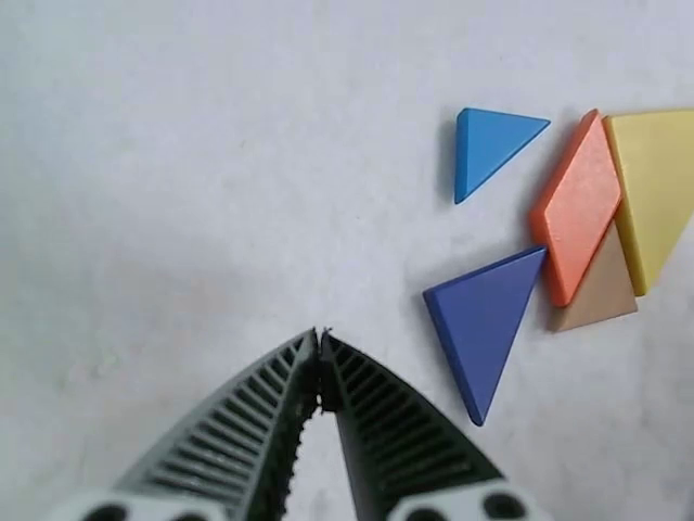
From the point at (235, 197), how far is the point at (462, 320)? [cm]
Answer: roughly 8.5 cm
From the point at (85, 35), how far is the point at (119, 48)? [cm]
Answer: roughly 1.1 cm
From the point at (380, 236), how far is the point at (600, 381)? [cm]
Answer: roughly 9.5 cm
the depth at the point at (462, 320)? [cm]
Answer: roughly 16.0 cm
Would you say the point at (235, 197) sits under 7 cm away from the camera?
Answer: no
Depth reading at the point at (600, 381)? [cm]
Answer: roughly 17.6 cm
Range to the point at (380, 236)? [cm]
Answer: roughly 16.8 cm
